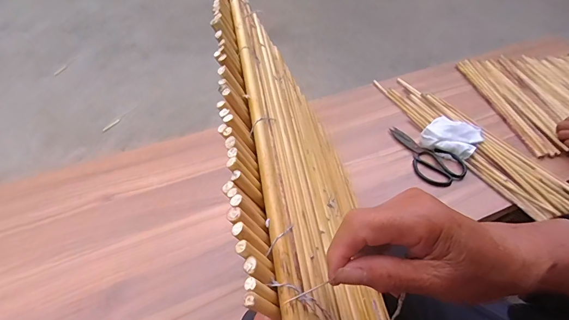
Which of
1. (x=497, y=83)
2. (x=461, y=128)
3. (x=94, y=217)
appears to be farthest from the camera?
(x=497, y=83)

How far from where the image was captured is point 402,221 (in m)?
0.197

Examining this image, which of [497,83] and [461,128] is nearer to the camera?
[461,128]

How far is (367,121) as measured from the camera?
87.9 centimetres

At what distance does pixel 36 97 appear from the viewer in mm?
1489

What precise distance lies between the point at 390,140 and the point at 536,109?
0.344 m

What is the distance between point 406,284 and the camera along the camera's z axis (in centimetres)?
20.0

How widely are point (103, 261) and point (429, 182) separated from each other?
2.098ft

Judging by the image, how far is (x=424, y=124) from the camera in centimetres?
84.8

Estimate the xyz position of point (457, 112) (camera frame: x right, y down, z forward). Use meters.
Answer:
(0.420, -0.116, 0.859)

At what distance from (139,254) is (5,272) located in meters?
0.224

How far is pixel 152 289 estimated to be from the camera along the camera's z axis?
587 millimetres

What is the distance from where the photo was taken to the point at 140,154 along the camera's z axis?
2.727 ft

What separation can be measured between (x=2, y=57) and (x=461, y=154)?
1971 mm

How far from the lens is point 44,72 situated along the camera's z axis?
1.588 meters

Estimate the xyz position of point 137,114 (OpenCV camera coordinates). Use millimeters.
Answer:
(-554, -174, 1336)

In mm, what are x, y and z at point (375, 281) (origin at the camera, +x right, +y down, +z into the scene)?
(52, 69, 202)

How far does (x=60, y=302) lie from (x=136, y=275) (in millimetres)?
119

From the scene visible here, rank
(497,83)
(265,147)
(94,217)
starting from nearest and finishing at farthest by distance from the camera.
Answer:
(265,147) → (94,217) → (497,83)

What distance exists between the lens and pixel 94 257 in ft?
2.078

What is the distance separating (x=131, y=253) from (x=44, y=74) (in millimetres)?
1351

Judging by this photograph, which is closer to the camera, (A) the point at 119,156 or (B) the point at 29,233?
(B) the point at 29,233

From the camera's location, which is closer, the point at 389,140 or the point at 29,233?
the point at 29,233
